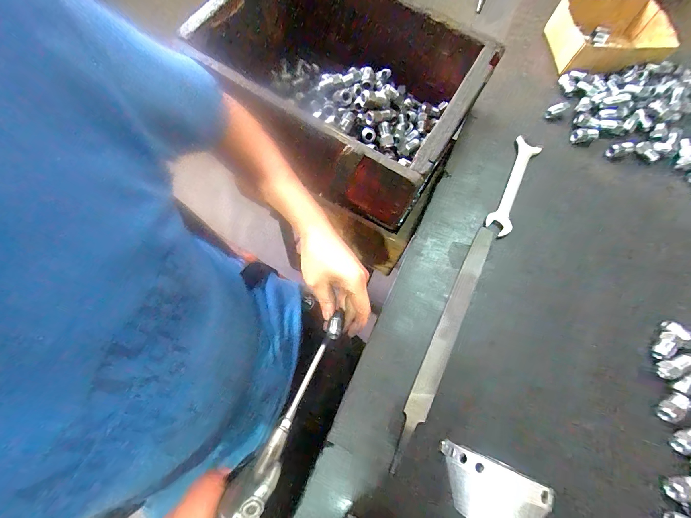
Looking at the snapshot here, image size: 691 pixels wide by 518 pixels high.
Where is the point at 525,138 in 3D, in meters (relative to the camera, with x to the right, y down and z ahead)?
(0.271, -0.181, 0.463)

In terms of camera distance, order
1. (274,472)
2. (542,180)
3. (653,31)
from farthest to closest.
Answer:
1. (653,31)
2. (542,180)
3. (274,472)

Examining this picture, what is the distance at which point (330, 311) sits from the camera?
0.36 meters

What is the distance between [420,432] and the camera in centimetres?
31.7

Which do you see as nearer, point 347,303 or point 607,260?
point 347,303

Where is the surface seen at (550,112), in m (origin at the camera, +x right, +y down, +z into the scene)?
(0.321, -0.231, 0.483)

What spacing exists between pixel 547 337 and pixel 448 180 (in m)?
0.24

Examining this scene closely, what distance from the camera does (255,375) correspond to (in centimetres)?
40.3

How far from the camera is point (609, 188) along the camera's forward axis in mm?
436

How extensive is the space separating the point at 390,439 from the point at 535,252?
0.29 m

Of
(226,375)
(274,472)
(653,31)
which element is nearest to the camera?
(274,472)

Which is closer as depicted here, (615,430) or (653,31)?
(615,430)

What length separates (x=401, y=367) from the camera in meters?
0.34

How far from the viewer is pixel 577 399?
13.41 inches

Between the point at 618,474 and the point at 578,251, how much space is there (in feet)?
0.81

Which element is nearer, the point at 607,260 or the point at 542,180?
the point at 607,260

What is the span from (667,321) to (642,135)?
29.1 cm

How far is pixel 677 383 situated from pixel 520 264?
0.20 m

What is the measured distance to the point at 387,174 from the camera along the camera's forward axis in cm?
35.7

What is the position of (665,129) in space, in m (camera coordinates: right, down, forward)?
(0.489, -0.198, 0.471)

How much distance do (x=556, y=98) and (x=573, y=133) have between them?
86 mm

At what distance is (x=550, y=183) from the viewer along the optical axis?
0.44 meters

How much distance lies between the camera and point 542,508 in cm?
15.2
